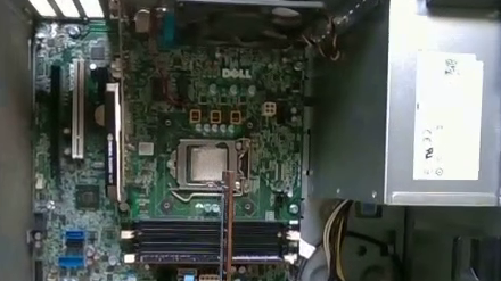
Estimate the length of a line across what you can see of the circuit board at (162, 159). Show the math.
Physical size ~ 24.3 cm
Endpoints: (34, 157), (300, 162)
Apparent size = sqrt((300 - 34)**2 + (162 - 157)**2) = 266 px
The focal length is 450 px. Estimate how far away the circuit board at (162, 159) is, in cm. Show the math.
Depth = focal length * physical size / apparent size = 450 * 24.3 / 266 = 41.1 cm
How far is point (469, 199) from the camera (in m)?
0.28
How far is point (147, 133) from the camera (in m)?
0.41
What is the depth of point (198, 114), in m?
0.41
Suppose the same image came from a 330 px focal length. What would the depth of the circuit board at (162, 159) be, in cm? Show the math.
Depth = focal length * physical size / apparent size = 330 * 24.3 / 266 = 30.1 cm
